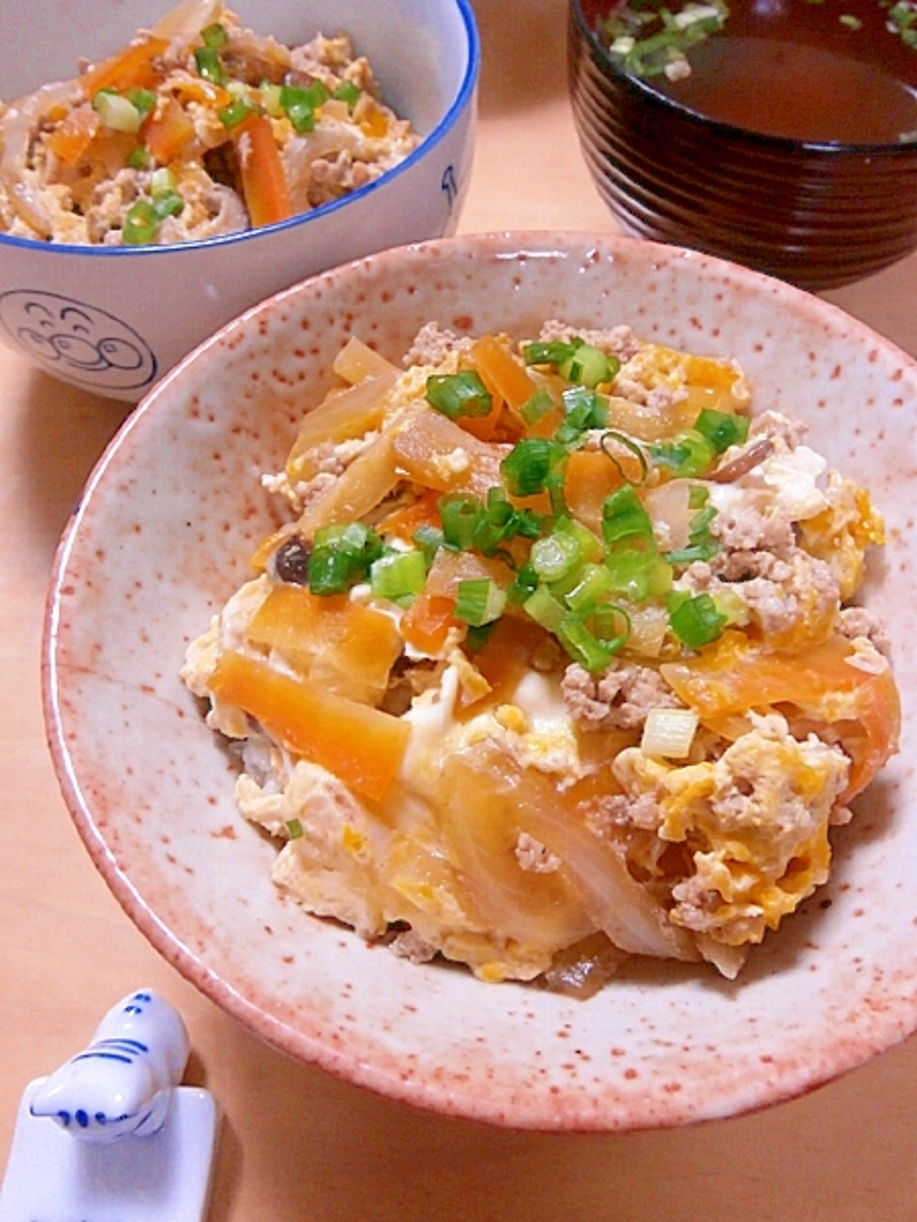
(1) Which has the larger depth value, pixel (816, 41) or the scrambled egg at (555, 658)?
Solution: pixel (816, 41)
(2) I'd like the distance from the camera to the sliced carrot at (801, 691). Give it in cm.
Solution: 31.4 cm
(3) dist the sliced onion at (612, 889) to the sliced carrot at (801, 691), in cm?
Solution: 5.0 cm
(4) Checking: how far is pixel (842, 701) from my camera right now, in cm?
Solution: 31.4 cm
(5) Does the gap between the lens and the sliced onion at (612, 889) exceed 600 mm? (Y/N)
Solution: N
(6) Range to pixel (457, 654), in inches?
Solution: 12.6 in
